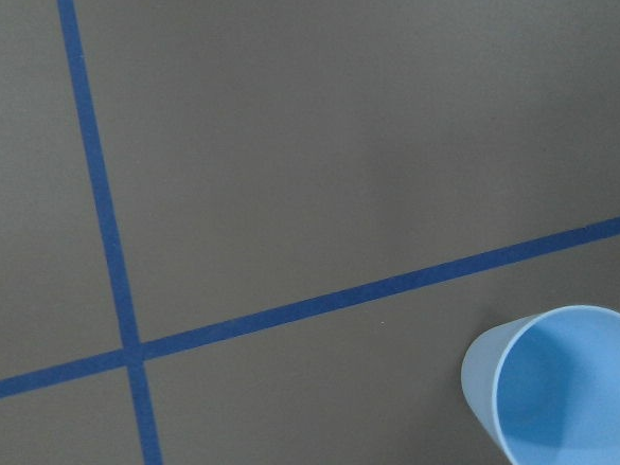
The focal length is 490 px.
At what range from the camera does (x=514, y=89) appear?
0.988 ft

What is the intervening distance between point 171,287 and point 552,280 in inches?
8.79

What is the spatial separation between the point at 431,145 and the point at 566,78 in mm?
95

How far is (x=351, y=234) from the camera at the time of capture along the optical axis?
291 millimetres

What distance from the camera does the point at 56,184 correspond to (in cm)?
29.8

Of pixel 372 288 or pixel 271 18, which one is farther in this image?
pixel 271 18

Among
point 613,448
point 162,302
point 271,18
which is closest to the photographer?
point 613,448

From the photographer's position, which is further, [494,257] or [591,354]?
[494,257]

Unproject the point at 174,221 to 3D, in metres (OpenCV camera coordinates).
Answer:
(-0.080, -0.006, 0.294)

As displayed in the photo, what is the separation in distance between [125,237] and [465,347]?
0.686ft

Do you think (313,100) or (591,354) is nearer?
(591,354)

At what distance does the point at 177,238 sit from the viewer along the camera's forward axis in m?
0.292

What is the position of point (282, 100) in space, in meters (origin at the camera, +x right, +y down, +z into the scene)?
(-0.017, -0.082, 0.302)

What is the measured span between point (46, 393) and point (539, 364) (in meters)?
0.279

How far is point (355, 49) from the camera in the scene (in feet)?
1.004

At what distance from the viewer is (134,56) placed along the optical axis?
30.7 centimetres

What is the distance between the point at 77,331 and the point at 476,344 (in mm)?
227

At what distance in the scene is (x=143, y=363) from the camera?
28.4 cm

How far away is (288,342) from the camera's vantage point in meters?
0.284

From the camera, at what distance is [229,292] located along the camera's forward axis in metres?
0.288

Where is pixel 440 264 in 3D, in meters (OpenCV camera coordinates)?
(0.077, 0.019, 0.288)

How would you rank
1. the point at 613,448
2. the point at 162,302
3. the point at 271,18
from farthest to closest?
the point at 271,18 → the point at 162,302 → the point at 613,448

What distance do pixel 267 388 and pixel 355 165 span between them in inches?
5.51
